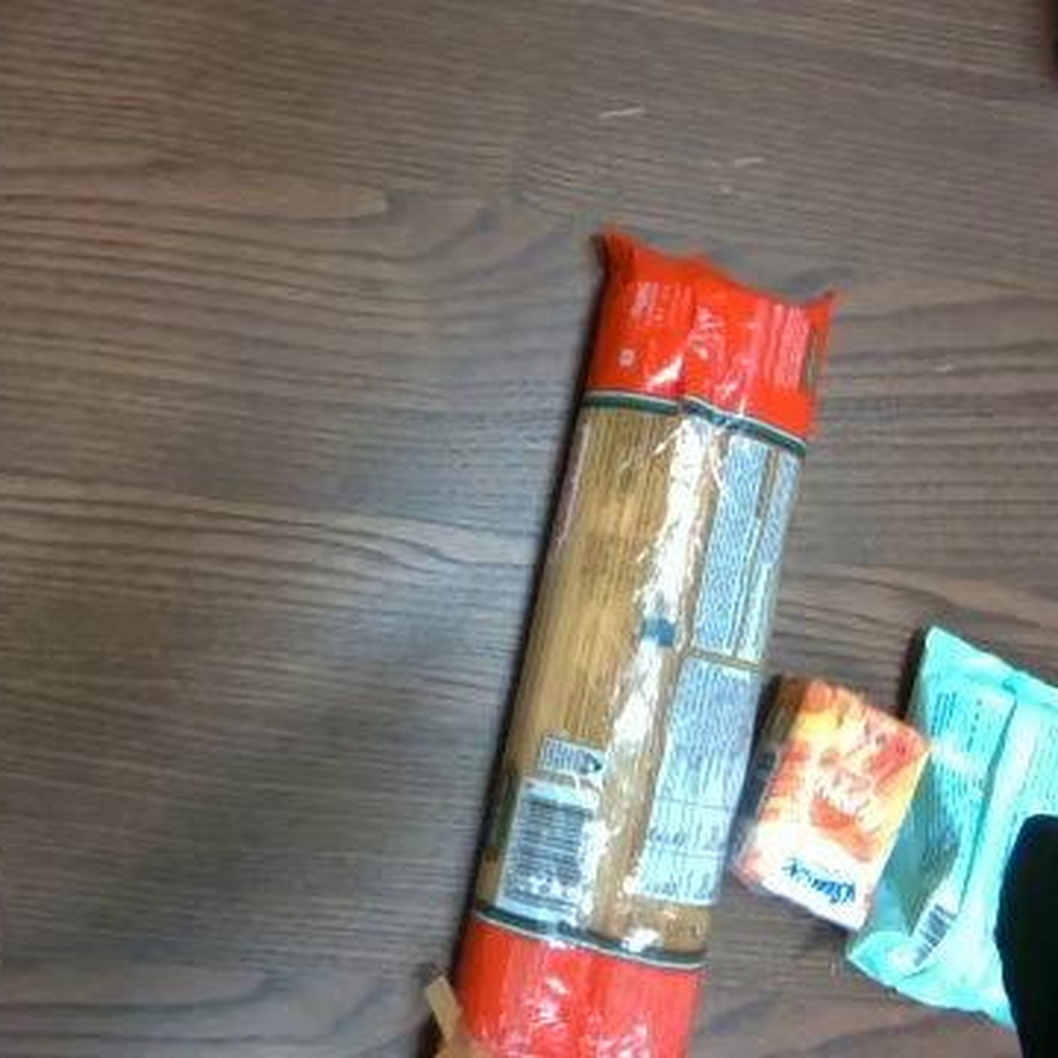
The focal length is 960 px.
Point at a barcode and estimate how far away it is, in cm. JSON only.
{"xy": [545, 865], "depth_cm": 31.6}
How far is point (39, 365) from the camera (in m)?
0.339
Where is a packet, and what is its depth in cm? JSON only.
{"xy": [1021, 736], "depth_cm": 34.9}
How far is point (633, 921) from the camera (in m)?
0.313
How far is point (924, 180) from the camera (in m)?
0.390
